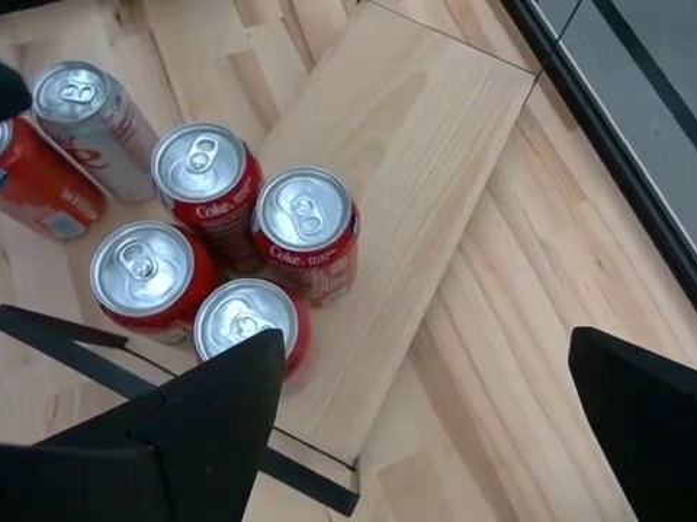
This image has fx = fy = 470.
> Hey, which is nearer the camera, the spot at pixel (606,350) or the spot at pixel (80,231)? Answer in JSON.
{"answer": "spot at pixel (606,350)"}
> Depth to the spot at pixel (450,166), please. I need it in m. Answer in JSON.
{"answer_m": 0.429}
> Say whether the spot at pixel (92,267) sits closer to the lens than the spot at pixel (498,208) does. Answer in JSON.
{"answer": true}
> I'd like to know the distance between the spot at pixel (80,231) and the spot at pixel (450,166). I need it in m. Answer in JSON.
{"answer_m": 0.340}
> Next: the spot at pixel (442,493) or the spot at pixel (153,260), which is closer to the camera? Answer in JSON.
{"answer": "spot at pixel (153,260)"}
